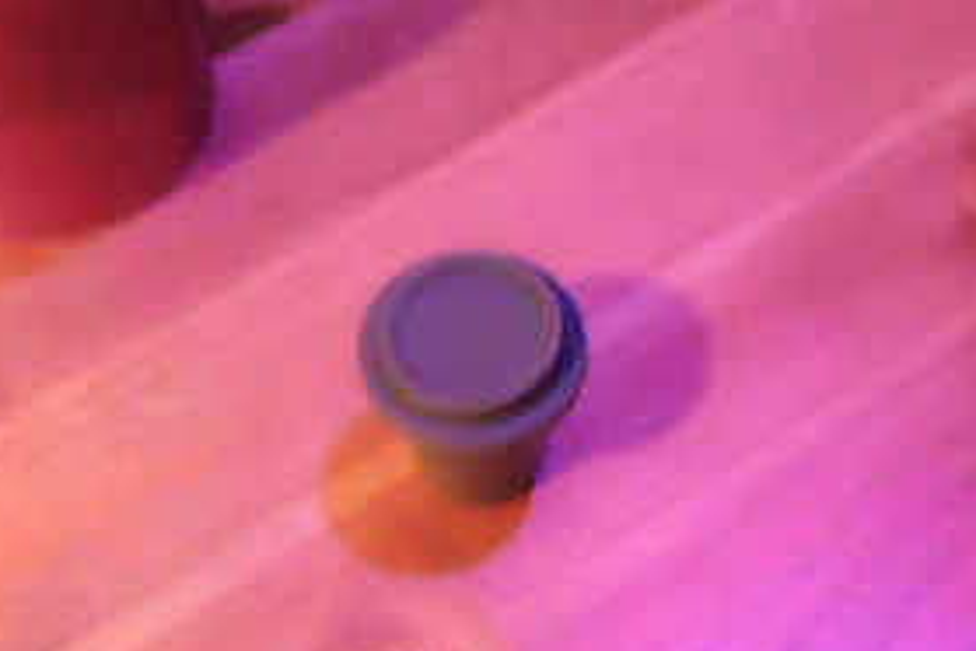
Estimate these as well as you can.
(1) Camera distance of the red cup? Reply in plain English.
Solution: Measured from the camera, the red cup is 9.8 inches away.
(2) Give your best guess for how wide the dark capsule is. Reply in plain English.
Solution: The width across the dark capsule works out to 1.4 inches.
